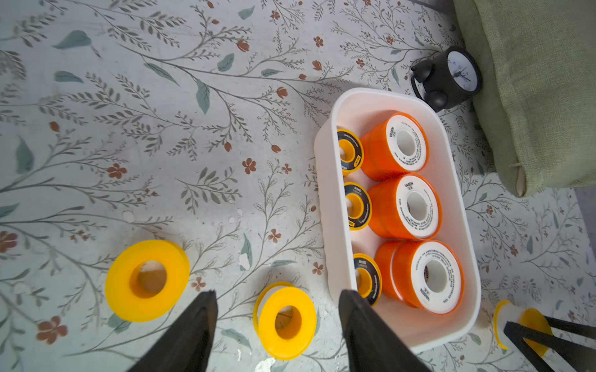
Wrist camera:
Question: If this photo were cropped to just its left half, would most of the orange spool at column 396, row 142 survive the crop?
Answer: no

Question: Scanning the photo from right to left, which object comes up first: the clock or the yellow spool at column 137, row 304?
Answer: the clock

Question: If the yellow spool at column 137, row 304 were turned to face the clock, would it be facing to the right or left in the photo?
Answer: right

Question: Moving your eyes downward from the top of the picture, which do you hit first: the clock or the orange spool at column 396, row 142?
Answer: the clock

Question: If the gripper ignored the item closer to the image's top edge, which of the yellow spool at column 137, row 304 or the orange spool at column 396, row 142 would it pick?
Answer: the yellow spool

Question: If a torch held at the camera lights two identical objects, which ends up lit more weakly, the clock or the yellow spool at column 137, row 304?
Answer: the clock

